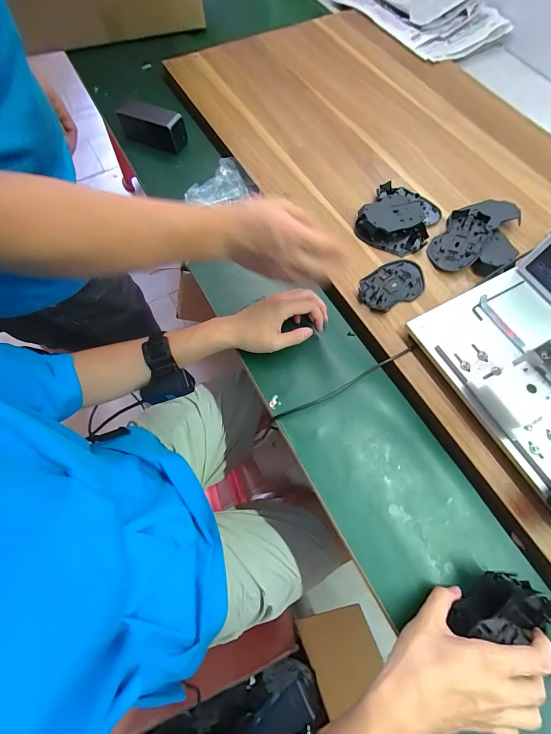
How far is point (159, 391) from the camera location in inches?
17.71

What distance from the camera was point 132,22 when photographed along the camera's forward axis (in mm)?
837

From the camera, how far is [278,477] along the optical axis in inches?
44.48

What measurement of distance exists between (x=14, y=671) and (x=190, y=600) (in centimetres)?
28.9

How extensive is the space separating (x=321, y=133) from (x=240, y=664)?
3.650 ft

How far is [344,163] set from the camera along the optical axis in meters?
0.642

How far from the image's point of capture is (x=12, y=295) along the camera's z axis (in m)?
0.420

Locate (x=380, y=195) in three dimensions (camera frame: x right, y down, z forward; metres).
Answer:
(0.186, -0.305, 0.573)

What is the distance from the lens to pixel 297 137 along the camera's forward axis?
662 millimetres

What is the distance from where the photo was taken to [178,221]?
1.069 feet

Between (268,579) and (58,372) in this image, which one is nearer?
(58,372)

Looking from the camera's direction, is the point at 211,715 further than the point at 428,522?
Yes

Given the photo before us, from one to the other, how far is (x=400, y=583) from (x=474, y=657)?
0.089m

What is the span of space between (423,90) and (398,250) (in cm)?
42.7

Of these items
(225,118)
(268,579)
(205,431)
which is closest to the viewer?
(268,579)

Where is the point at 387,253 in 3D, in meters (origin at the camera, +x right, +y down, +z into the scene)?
(0.184, -0.187, 0.532)

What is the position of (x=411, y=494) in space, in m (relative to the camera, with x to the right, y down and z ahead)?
(0.174, 0.164, 0.414)

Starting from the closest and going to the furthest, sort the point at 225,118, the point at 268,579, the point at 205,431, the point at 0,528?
the point at 0,528 → the point at 268,579 → the point at 205,431 → the point at 225,118

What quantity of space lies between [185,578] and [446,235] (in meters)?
0.676

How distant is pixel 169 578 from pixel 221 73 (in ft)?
3.366

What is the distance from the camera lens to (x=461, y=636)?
316 mm

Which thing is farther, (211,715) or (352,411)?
(211,715)

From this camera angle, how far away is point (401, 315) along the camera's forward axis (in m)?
0.487
